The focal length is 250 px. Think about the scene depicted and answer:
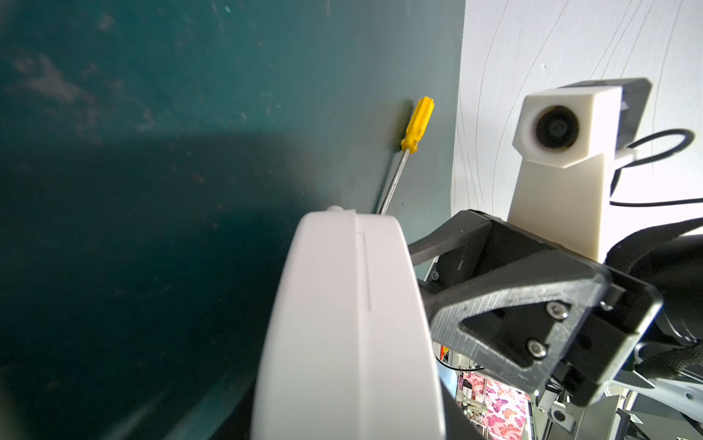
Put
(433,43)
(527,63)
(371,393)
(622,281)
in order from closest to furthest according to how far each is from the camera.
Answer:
1. (371,393)
2. (622,281)
3. (433,43)
4. (527,63)

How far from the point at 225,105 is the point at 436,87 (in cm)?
31.5

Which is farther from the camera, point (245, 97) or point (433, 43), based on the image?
point (433, 43)

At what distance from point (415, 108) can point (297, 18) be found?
181mm

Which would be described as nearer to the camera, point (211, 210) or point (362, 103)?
point (211, 210)

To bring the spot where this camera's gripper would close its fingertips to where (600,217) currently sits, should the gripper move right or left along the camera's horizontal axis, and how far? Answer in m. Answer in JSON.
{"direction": "right", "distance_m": 0.123}

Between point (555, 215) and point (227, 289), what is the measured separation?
168 millimetres

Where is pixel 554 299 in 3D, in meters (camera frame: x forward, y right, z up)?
(0.109, 0.091, -0.035)

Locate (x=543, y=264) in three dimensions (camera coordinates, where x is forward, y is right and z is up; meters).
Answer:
(0.116, 0.092, -0.023)

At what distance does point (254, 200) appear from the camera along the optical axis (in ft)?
0.31

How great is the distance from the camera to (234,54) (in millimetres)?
80

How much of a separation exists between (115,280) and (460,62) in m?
0.58

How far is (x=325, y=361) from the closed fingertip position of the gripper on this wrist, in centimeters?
4.5

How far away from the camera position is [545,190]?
138 millimetres

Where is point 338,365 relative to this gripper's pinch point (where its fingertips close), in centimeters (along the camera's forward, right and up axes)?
(-4.1, -0.2, 1.9)

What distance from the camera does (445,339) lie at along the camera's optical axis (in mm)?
111

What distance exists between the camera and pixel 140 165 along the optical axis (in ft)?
0.20

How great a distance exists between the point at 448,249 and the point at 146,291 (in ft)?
0.48

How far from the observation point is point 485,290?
109 mm

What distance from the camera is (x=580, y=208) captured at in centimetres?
12.6

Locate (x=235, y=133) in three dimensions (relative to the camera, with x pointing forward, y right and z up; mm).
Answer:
(84, -38, 26)

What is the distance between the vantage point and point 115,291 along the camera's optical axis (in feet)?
0.20

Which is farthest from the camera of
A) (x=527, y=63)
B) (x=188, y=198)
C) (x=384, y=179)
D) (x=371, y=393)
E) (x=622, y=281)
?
(x=527, y=63)

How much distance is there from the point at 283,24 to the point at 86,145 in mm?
77

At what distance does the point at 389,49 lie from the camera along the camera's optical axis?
18.3 cm

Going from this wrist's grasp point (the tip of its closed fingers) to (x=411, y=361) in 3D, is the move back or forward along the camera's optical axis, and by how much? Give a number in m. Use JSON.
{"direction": "back", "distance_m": 0.038}

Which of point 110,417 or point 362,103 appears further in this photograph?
point 362,103
